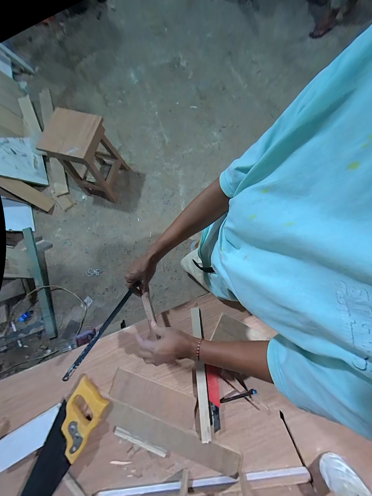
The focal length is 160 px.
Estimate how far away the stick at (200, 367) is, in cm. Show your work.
Opposite edges: (193, 307), (205, 442)
Physical span: about 36.5 cm
Span in pixels = sqrt((205 - 193)^2 + (442 - 307)^2) = 136 px
Depth = focal length * physical span / span in pixels = 160 * 36.5 / 136 = 42.9 cm
